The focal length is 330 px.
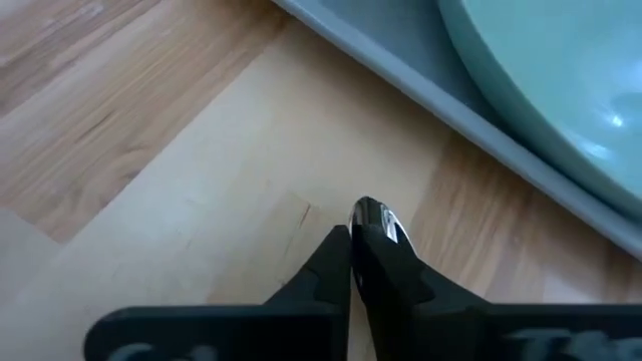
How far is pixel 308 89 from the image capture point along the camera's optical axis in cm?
13.7

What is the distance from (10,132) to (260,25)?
0.097 m

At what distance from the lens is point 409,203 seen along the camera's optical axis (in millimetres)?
133

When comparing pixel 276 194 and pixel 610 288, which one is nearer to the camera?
pixel 276 194

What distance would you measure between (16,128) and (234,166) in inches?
2.74

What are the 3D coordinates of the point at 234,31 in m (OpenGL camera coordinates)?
(-0.038, 0.064, -0.137)

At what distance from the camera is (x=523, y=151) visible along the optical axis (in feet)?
0.421

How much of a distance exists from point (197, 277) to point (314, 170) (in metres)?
0.056

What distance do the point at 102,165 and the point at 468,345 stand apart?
117 millimetres

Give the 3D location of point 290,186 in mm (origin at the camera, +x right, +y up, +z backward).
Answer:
(-13, -1, -123)

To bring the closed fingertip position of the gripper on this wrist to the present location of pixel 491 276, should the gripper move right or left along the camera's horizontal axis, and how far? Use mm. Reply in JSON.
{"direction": "right", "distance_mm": 58}

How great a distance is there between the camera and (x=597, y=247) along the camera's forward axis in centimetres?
15.0

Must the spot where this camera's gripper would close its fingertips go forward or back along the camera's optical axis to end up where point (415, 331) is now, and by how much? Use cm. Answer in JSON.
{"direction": "back", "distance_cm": 5.3}

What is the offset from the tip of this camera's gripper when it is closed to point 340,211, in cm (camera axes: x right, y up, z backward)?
(-0.4, 0.9, -1.5)

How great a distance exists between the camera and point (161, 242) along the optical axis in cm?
10.5

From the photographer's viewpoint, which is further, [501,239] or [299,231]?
[501,239]

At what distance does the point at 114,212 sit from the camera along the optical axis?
0.343ft

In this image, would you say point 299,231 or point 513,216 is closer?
point 299,231

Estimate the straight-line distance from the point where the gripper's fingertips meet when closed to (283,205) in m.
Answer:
0.029

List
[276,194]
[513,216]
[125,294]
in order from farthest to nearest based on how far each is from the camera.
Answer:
[513,216]
[276,194]
[125,294]

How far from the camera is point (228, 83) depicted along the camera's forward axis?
12.9cm

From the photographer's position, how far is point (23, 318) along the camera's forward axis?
0.091 metres

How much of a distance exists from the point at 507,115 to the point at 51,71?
0.172 metres

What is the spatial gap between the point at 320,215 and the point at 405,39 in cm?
9.5

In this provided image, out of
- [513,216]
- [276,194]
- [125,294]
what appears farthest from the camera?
[513,216]

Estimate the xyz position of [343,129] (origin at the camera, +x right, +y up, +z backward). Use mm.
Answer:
(8, 22, -136)

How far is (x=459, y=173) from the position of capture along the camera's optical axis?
0.143 m
